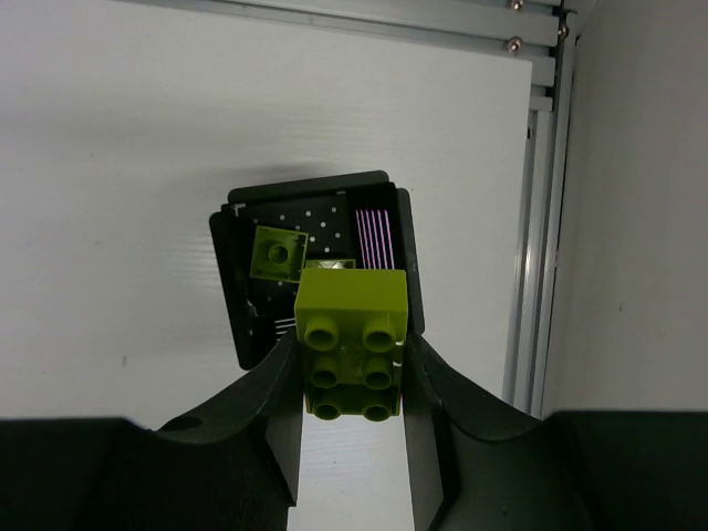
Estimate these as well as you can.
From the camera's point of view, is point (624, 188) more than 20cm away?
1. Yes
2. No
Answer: 1
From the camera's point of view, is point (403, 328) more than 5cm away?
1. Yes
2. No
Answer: 1
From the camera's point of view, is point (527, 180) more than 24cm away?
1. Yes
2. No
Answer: 1
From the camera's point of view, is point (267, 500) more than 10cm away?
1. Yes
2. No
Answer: 2
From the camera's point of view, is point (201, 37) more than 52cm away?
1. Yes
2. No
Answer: 2
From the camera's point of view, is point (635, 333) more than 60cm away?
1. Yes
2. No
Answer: 2
